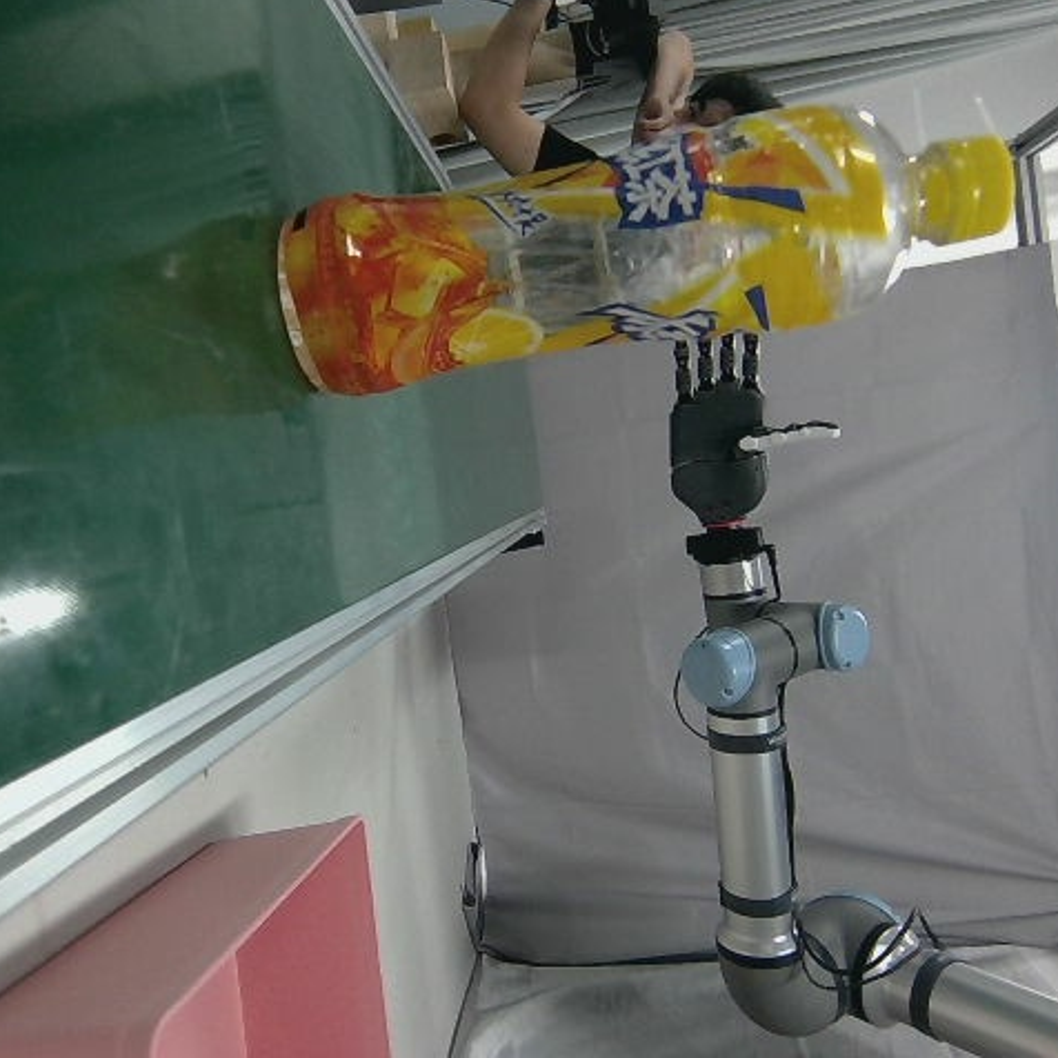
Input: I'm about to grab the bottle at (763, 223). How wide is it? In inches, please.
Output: 2.4
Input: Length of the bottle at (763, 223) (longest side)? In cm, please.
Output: 22.5
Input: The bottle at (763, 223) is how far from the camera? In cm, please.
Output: 30.3
